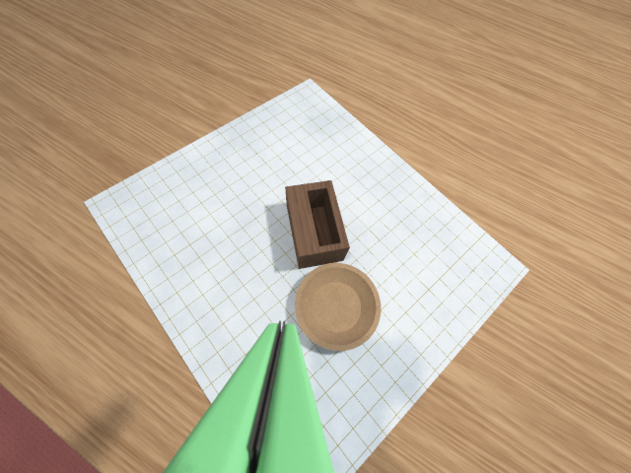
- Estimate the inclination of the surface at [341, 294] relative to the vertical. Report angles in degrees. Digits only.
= 90
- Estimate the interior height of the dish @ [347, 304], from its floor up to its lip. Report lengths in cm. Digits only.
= 1.2
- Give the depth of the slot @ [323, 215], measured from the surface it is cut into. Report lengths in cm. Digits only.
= 3.9
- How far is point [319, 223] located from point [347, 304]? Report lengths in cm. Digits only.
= 9.4
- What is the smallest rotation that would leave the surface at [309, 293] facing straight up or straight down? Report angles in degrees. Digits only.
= 45
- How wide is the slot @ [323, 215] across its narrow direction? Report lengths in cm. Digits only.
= 2.1
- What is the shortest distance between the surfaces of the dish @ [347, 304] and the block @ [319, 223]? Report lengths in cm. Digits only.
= 0.4
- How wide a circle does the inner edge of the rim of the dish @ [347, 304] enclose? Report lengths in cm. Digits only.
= 7.2
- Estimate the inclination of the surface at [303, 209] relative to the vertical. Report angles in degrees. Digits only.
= 90
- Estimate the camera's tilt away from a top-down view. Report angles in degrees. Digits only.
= 23
